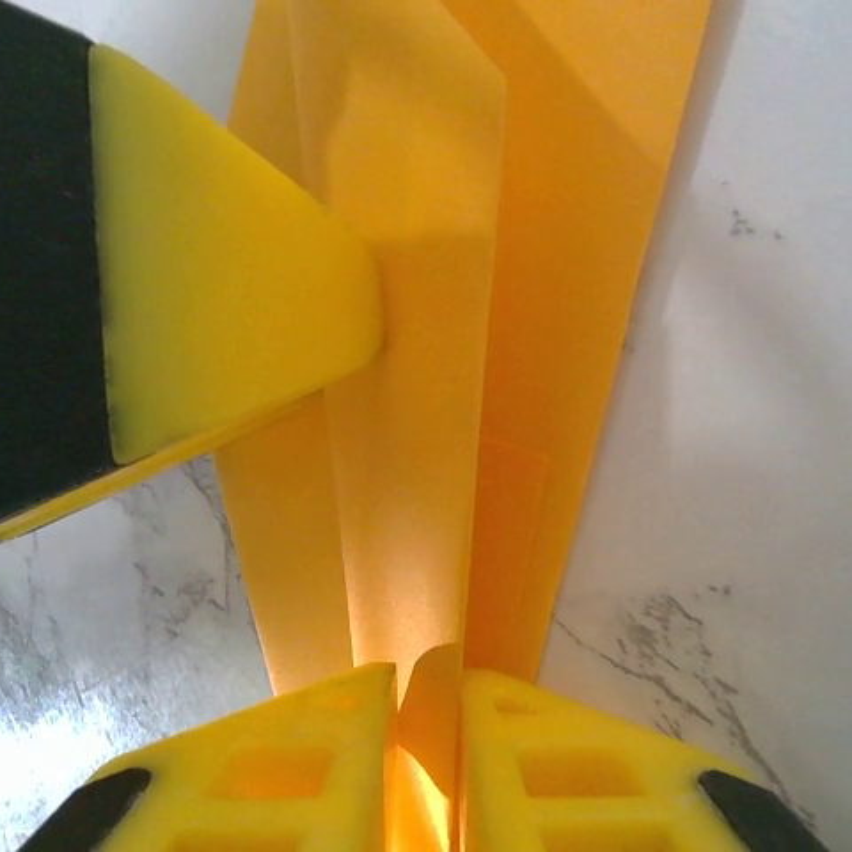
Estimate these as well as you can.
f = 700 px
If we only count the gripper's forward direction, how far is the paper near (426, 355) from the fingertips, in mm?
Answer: 16 mm
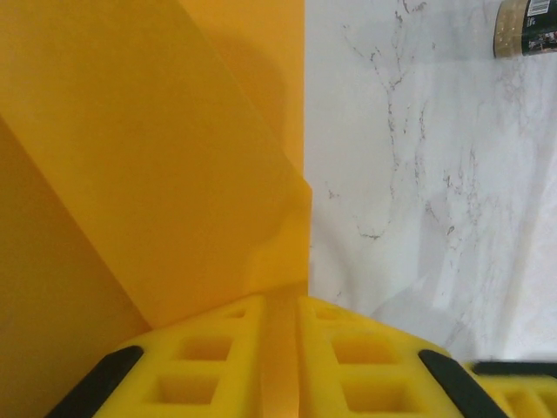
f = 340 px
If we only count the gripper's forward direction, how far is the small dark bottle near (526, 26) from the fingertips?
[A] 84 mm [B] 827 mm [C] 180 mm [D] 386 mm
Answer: C
